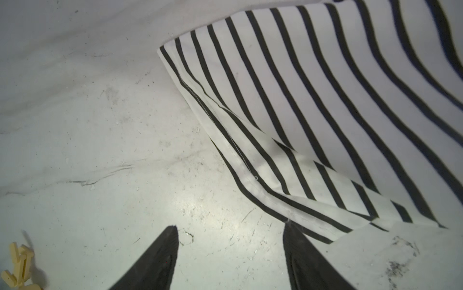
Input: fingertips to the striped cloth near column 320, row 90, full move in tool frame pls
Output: right: 87 mm; up: 59 mm; forward: 91 mm
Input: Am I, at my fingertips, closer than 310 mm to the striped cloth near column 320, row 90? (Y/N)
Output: Y
